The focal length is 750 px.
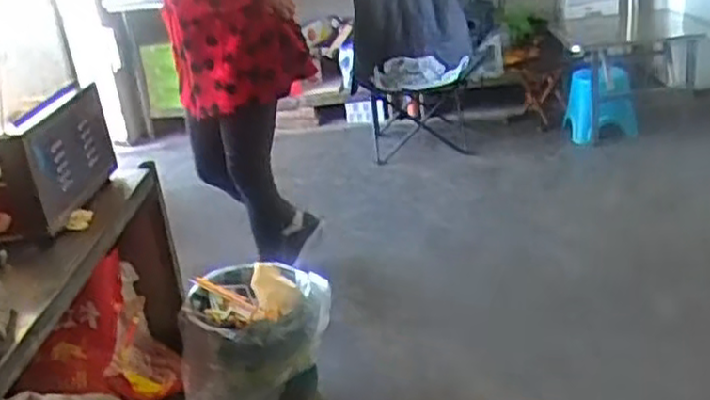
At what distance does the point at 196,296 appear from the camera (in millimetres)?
1793

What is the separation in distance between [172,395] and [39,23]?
83.0cm

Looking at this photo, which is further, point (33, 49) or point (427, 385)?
point (427, 385)

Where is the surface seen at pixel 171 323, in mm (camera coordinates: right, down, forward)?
(-446, 300, 1826)

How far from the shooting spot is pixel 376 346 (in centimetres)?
202.7

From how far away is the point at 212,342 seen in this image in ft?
5.401

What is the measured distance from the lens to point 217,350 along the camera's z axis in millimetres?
1637

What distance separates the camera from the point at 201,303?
1785 millimetres

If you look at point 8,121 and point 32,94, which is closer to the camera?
point 8,121

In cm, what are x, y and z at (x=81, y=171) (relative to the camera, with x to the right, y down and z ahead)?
(-51.9, -5.3, 142.1)

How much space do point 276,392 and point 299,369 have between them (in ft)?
0.234

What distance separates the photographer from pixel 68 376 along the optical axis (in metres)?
1.592

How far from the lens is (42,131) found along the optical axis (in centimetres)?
133.4

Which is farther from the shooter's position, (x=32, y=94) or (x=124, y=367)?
(x=124, y=367)

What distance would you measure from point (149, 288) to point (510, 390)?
0.972 metres

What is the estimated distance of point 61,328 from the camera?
158.7cm

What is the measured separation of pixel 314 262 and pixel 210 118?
74.4cm

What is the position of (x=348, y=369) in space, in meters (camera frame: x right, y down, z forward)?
(-0.017, 0.443, 1.966)

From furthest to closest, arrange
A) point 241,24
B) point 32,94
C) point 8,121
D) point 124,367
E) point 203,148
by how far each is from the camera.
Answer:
1. point 203,148
2. point 241,24
3. point 124,367
4. point 32,94
5. point 8,121

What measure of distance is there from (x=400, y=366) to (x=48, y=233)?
102.5 cm

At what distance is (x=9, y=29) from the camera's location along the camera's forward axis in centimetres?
133.2

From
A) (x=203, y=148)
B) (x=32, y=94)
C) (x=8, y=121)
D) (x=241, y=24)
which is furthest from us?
(x=203, y=148)

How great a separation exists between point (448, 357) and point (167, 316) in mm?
755
